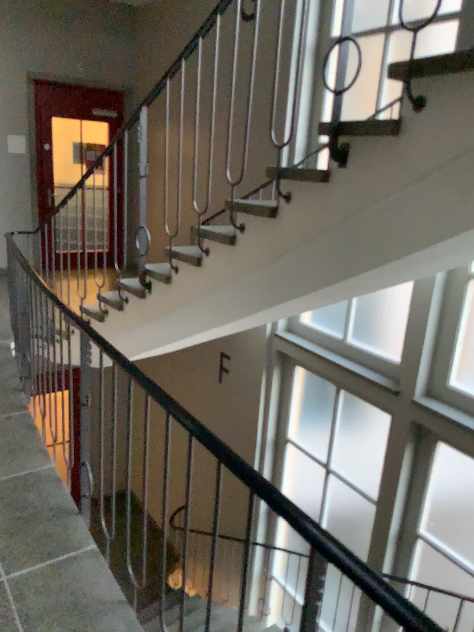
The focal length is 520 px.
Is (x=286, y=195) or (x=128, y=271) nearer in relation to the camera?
(x=286, y=195)

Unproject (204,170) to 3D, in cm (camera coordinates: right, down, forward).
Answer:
(-15, -68, 253)

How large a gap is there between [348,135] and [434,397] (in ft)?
8.74

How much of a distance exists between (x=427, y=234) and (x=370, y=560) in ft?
11.4

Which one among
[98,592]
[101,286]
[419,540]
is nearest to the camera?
[98,592]

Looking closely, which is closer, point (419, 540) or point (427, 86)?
point (427, 86)

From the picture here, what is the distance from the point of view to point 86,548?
7.06 ft

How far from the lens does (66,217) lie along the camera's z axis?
3.99 meters

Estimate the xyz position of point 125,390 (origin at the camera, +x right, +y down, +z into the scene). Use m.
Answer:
(-0.39, 0.29, 1.83)

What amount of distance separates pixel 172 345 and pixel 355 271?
65.0 inches

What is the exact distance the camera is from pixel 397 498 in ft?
13.7

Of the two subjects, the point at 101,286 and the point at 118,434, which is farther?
the point at 101,286

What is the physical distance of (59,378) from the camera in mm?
2590

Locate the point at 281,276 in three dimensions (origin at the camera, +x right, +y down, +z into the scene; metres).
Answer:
(0.22, -0.16, 2.46)

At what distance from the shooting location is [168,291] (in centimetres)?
308

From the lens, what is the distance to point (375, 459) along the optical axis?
15.5ft

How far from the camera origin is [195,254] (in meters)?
2.77

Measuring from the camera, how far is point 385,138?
1708 millimetres

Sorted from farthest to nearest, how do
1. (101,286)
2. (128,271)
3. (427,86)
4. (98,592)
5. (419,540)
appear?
1. (419,540)
2. (101,286)
3. (128,271)
4. (98,592)
5. (427,86)

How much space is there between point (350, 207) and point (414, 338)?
2268 mm

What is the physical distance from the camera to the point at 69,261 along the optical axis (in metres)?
4.03

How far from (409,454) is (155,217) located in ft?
8.90

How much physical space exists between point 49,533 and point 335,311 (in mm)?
3145
